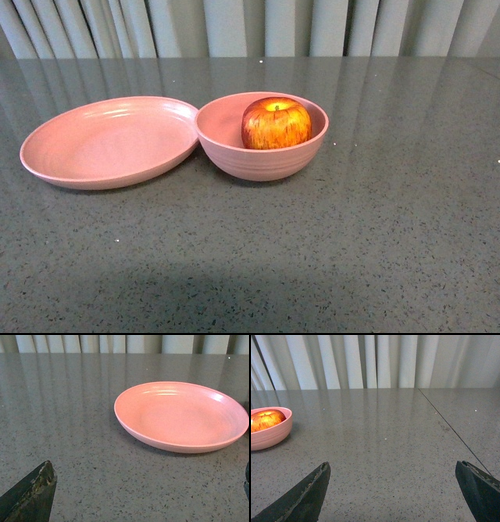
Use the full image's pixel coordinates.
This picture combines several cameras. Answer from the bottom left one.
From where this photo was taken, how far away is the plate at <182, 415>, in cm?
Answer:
36.9 cm
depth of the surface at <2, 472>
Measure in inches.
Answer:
10.4 in
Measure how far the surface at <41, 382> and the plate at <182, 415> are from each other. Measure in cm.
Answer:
31.8 cm
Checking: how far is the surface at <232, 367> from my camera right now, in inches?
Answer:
23.5 in
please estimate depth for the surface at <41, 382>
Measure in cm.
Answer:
50.2 cm
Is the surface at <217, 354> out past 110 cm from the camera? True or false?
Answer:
False
